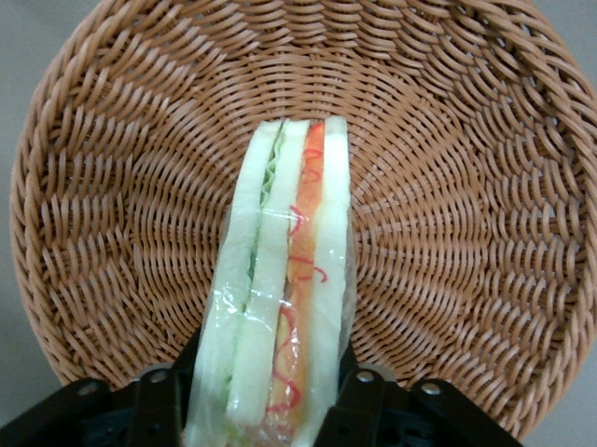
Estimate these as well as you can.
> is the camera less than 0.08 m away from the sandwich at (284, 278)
no
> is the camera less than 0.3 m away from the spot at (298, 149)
yes
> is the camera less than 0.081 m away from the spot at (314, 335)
no
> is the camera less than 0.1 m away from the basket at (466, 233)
no
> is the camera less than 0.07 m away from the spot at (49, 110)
no
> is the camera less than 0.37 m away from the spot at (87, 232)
yes
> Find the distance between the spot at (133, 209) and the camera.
0.219 m
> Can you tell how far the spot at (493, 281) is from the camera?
0.209 m
